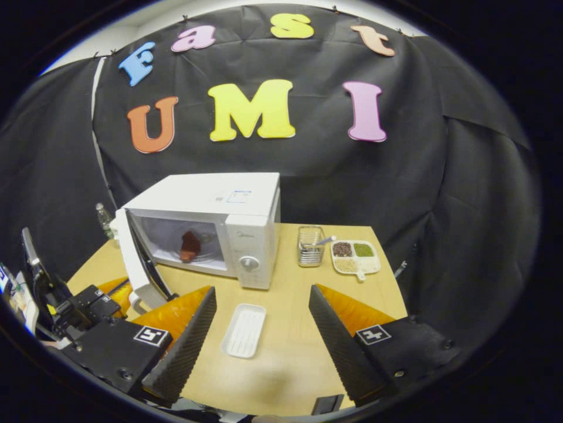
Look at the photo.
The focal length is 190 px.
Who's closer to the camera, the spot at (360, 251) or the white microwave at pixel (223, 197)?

Closer: the white microwave at pixel (223, 197)

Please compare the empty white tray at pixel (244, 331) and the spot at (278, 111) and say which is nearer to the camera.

Should be the empty white tray at pixel (244, 331).

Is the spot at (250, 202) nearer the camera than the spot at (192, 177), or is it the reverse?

Going with the spot at (250, 202).

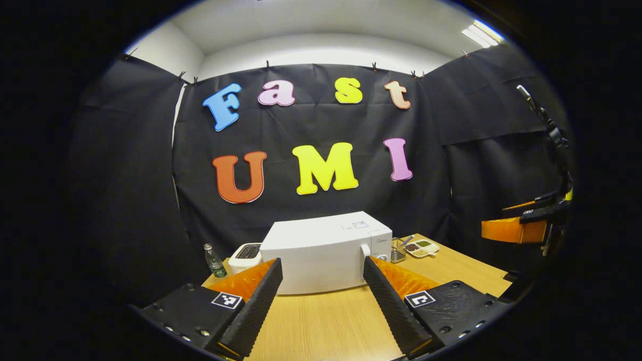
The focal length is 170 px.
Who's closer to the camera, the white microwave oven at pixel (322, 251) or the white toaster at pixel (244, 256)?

Closer: the white microwave oven

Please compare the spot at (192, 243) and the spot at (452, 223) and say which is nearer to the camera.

Should be the spot at (192, 243).

